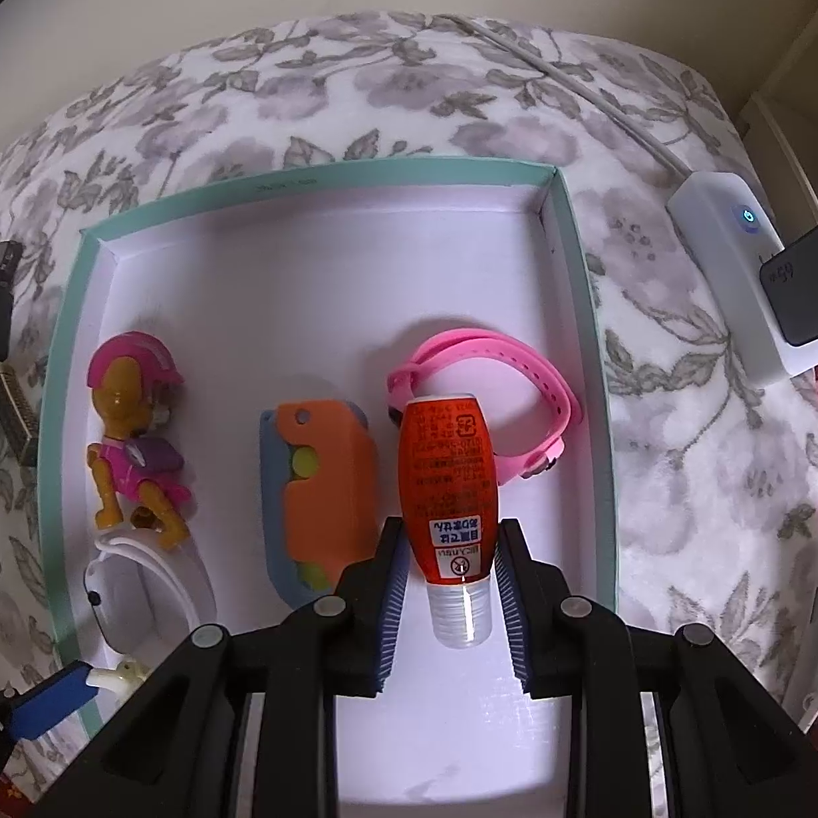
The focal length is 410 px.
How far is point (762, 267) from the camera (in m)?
0.139
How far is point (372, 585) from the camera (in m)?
0.088
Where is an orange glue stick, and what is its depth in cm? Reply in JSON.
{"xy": [448, 486], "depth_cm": 11.0}
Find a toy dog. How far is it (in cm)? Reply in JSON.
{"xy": [134, 375], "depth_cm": 11.4}
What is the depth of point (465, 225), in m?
0.167
